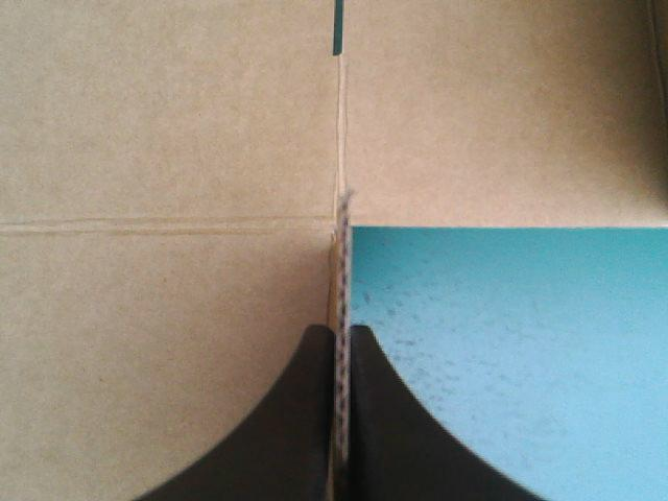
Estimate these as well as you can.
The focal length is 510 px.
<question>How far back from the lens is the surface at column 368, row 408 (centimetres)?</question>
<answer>8.3</answer>
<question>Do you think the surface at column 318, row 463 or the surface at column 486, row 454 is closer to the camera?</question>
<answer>surface at column 318, row 463</answer>
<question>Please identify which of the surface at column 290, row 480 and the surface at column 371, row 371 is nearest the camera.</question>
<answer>surface at column 290, row 480</answer>
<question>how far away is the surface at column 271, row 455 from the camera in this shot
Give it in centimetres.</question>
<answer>6.9</answer>
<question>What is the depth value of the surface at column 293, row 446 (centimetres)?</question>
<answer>7.2</answer>
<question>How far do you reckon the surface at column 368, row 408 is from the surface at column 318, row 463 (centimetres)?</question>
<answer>1.6</answer>
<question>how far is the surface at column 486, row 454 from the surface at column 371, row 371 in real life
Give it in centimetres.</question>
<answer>20.1</answer>
